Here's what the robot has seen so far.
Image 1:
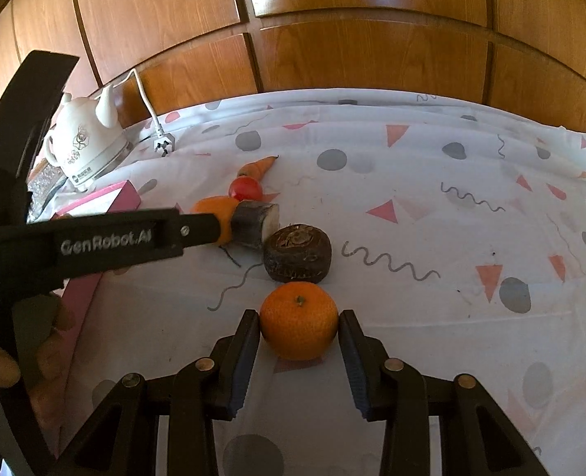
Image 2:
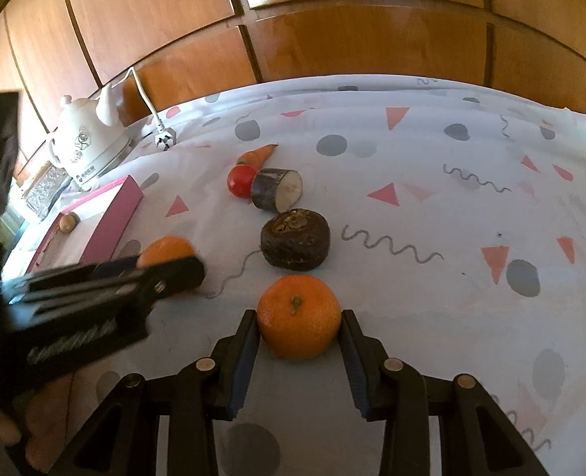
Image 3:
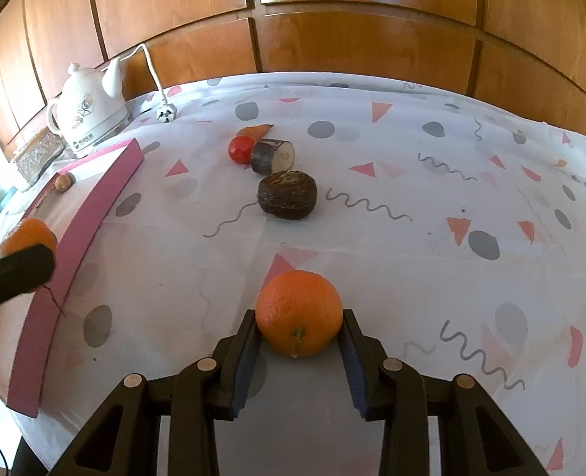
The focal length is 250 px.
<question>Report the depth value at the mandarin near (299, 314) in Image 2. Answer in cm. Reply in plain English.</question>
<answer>The camera is 9.9 centimetres from the mandarin near (299, 314) in Image 2.</answer>
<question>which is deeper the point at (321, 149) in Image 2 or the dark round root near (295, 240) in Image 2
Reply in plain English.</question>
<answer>The point at (321, 149) in Image 2 is the farther one.</answer>
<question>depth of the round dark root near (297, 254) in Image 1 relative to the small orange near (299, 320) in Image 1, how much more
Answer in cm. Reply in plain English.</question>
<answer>I'd say 4.0 centimetres.</answer>
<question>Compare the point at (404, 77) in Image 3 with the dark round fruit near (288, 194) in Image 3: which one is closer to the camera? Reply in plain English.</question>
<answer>It's the dark round fruit near (288, 194) in Image 3.</answer>
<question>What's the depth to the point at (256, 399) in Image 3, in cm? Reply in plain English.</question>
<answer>The point at (256, 399) in Image 3 sits about 9.9 centimetres away.</answer>
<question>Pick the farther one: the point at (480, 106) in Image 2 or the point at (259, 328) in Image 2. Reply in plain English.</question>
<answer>I think the point at (480, 106) in Image 2.</answer>
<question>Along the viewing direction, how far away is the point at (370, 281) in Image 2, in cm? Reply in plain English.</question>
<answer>Around 13.7 centimetres.</answer>
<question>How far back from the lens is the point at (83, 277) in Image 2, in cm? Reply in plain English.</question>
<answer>That's 11.3 centimetres.</answer>
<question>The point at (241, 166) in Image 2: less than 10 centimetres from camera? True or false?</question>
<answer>false</answer>
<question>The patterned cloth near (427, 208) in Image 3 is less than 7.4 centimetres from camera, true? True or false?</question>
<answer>false</answer>
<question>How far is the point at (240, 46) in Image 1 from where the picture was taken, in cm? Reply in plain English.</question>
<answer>Approximately 31.9 centimetres.</answer>
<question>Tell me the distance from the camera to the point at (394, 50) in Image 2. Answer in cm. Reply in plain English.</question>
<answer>The camera is 28.2 centimetres from the point at (394, 50) in Image 2.</answer>
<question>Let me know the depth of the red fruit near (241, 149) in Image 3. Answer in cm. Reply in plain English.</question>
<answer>Roughly 21.9 centimetres from the viewpoint.</answer>
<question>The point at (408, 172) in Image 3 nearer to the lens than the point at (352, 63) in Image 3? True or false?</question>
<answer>true</answer>
